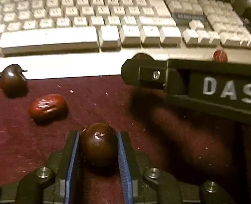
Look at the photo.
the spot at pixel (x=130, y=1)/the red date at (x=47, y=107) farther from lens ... the spot at pixel (x=130, y=1)
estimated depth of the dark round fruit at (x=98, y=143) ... 11 cm
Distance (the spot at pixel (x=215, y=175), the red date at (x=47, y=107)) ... 14 cm
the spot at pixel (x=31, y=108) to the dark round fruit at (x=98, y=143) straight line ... 6 cm
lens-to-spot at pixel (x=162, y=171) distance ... 8 cm
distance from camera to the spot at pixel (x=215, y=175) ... 14 cm
